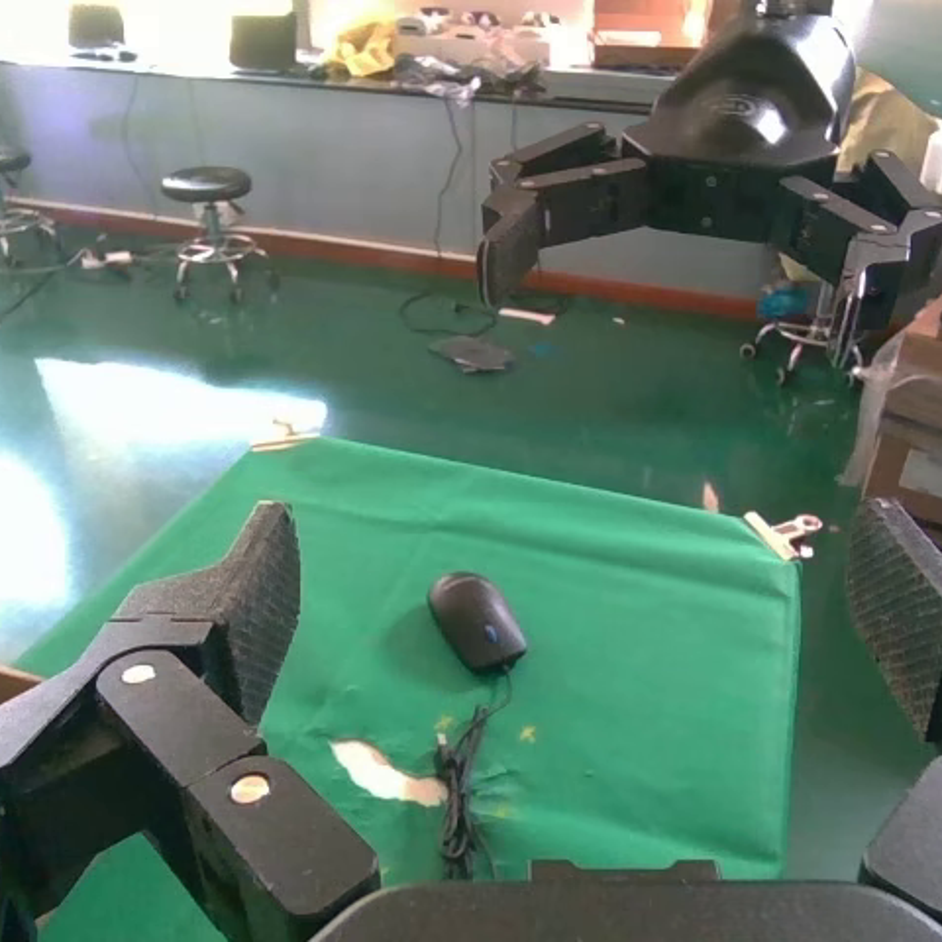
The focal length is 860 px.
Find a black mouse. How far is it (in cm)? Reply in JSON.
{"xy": [477, 619], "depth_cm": 67.5}
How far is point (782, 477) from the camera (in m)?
2.407
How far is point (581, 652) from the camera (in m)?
0.693
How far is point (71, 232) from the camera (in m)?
3.892
